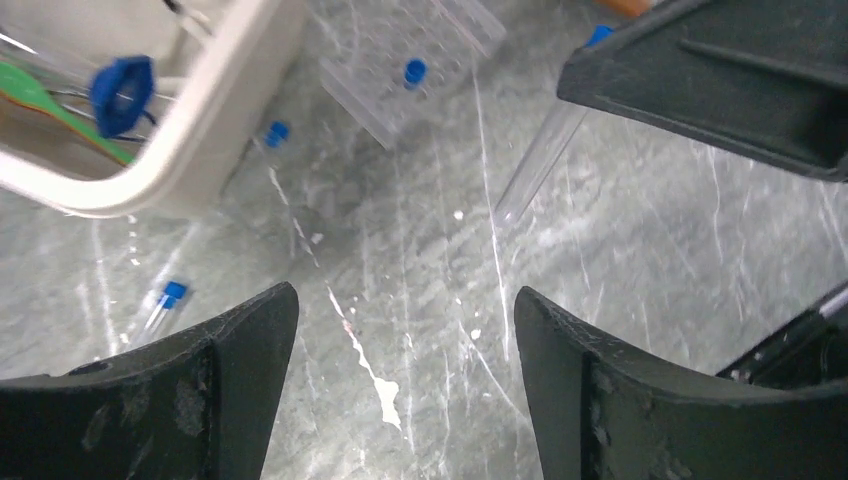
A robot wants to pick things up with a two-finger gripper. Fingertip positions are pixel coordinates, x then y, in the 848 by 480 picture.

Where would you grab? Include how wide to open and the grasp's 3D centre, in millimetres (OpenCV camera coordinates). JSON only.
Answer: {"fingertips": [[155, 279], [192, 311]], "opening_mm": 34, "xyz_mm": [-172, 37, 297]}

